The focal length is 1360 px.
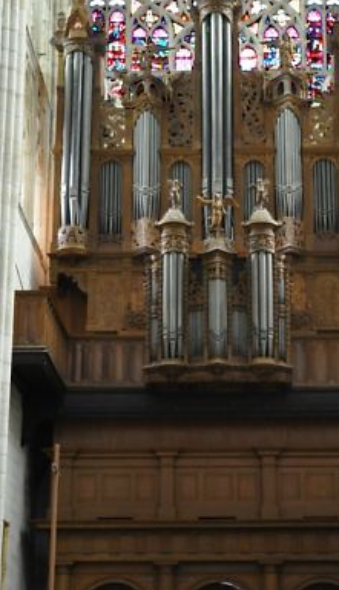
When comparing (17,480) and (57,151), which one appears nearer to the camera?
(17,480)

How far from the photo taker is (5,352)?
20.2 metres

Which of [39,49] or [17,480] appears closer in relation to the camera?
[17,480]

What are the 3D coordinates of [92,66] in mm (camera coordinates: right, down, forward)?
(-1544, -4579, 27215)

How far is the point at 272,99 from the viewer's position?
1055 inches

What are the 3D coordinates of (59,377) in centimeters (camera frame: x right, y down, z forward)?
(-185, 137, 2292)

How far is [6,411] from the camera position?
66.2 feet

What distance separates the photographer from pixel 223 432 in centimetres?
2409

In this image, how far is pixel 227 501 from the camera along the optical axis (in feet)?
77.6

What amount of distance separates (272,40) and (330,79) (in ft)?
5.68

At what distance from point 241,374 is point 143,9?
32.7 ft

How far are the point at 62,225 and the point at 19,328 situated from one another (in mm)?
4270

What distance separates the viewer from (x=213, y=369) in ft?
75.0

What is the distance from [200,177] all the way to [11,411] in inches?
250

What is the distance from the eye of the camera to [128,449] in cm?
2401

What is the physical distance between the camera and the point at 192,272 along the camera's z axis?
23.8 metres

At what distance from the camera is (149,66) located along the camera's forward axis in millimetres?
27026

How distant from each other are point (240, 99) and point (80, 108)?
318cm

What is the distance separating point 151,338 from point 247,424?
2.45 m

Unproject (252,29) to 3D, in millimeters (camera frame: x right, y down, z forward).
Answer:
(1774, -5673, 28904)
